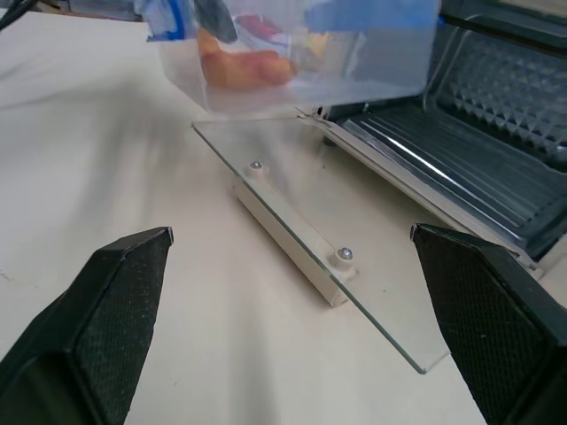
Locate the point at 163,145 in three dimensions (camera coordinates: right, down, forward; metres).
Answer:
(-0.106, -0.060, 0.321)

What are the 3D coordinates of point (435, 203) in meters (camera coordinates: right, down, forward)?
(0.127, -0.006, 0.283)

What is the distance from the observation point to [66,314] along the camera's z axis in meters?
0.06

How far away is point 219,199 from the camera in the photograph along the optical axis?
0.27 metres

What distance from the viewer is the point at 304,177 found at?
326 millimetres

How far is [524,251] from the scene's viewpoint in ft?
0.82

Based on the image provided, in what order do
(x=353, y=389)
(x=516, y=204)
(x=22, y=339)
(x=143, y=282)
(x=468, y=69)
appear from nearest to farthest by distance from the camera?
(x=22, y=339), (x=143, y=282), (x=353, y=389), (x=516, y=204), (x=468, y=69)

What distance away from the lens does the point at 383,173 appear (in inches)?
12.17

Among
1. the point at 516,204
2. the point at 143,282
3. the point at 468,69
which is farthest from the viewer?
the point at 468,69

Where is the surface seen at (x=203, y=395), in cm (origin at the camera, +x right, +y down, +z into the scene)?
(-3.5, 8.4, 15.9)

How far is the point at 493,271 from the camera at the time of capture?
68 mm

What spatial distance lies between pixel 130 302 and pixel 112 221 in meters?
0.18

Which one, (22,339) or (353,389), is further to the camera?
(353,389)

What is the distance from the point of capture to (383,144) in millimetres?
343

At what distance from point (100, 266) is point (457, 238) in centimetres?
7.9

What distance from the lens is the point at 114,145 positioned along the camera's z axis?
30.7cm

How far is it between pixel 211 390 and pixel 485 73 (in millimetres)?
448

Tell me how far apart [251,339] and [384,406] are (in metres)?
0.07

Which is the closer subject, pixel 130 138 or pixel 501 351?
pixel 501 351

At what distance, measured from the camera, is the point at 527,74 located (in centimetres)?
38.5

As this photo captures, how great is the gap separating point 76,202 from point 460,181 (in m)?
0.32

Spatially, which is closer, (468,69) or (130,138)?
(130,138)

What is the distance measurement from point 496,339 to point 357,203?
0.25 meters
